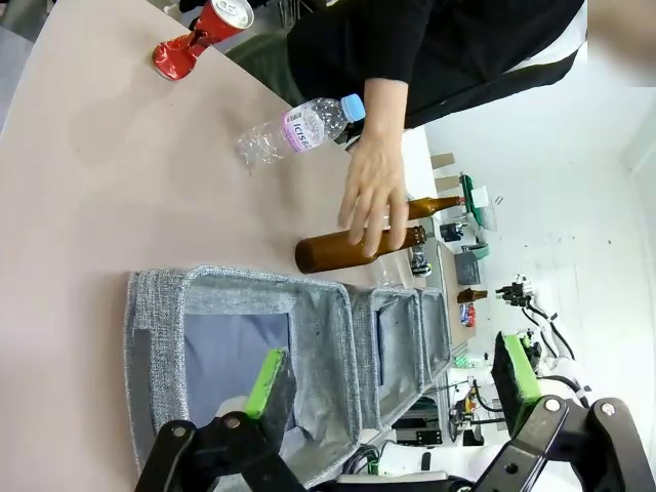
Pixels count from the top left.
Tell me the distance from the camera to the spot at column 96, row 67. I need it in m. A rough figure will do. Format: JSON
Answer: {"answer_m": 0.3}
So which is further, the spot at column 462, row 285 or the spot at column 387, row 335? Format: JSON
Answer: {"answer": "spot at column 462, row 285"}
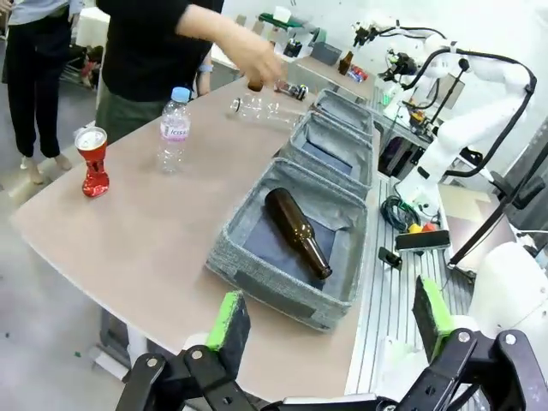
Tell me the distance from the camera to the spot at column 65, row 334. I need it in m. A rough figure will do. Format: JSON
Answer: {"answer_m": 1.0}
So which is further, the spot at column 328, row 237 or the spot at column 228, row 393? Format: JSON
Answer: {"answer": "spot at column 328, row 237"}
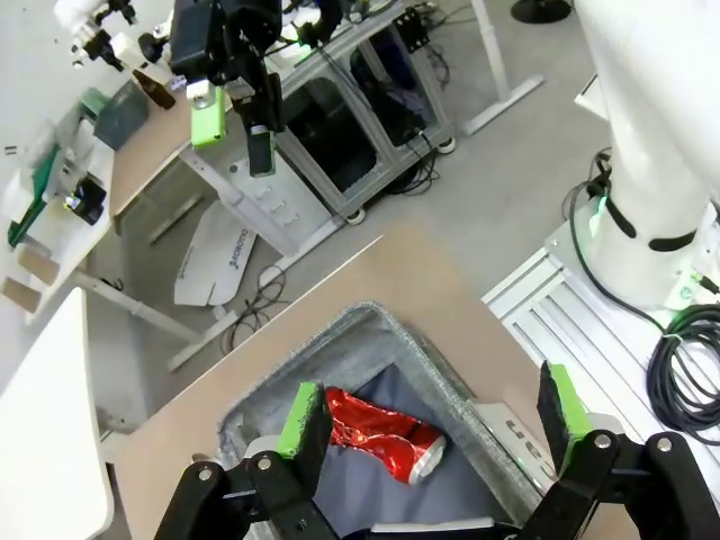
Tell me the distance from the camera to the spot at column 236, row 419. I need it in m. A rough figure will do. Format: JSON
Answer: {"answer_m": 0.4}
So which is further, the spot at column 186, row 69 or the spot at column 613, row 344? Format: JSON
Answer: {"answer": "spot at column 613, row 344"}
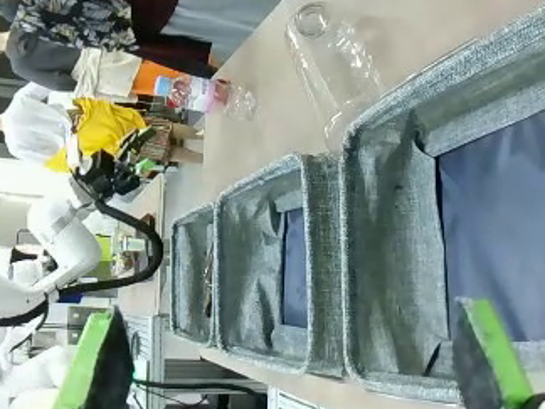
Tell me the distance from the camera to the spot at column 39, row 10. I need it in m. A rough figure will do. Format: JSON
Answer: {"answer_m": 1.8}
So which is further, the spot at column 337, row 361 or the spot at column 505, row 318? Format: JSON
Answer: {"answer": "spot at column 337, row 361"}
